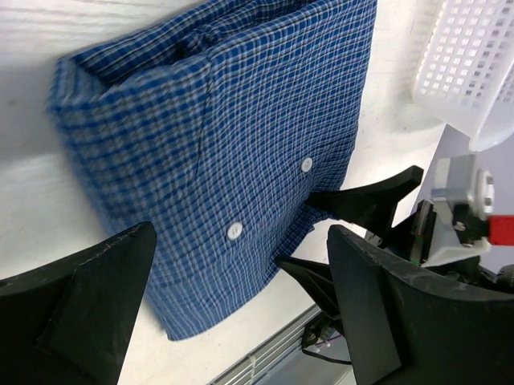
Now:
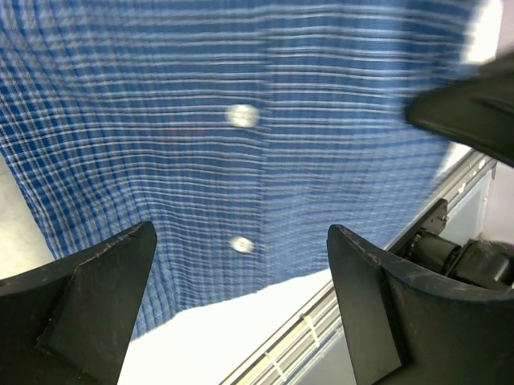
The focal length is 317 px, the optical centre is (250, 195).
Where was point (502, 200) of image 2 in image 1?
hidden
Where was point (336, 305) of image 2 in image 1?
[274, 351]
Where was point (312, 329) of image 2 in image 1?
[253, 367]
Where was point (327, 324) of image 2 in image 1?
[263, 365]
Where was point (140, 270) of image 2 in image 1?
on the gripper
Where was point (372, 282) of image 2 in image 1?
on the gripper
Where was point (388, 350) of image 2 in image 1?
on the gripper
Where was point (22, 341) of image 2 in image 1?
on the gripper
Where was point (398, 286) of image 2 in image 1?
on the gripper
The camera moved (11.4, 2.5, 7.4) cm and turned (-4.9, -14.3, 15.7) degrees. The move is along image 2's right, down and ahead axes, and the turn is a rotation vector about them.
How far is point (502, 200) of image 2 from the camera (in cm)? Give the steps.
Same point in image 1: hidden, so can't triangulate
Depth by eye: about 65.9 cm
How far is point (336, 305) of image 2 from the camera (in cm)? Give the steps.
Same point in image 1: (274, 351)
Lens distortion: small
Without the rotation = (274, 351) rotated by (4.9, 14.3, -15.7) degrees = (393, 305)
Disparity in x = 393 - 336 = 57 px
Pixels from centre = 393 - 250 = 143 px
Depth = (focal length * move right - pixels from centre * move ahead) / disparity = (317 * 11.4 - 143 * 7.4) / 57 = (3613.8 - 1058.2) / 57 = 2555.6 / 57 = 44.8 cm
